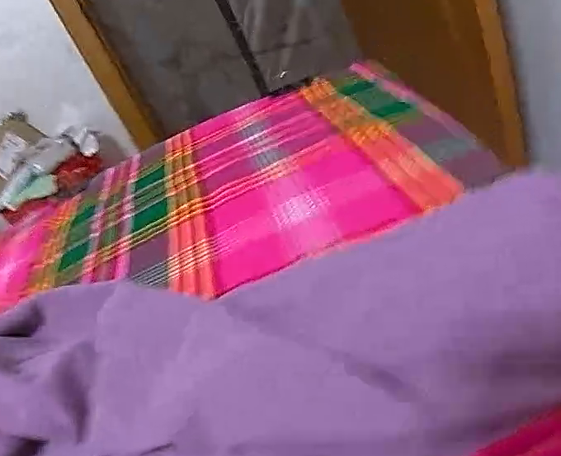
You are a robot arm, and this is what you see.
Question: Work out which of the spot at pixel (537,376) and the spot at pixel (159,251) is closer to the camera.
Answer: The closer one is the spot at pixel (537,376).

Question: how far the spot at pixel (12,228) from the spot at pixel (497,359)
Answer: About 23.1 inches.

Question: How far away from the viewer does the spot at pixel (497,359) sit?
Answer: Maybe 5.9 inches.

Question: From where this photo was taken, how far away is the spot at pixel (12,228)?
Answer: I'd estimate 22.6 inches.

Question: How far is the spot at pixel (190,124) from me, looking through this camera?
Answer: 73.2 inches, roughly.

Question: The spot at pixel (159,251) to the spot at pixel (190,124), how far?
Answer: About 62.7 inches, straight-line.

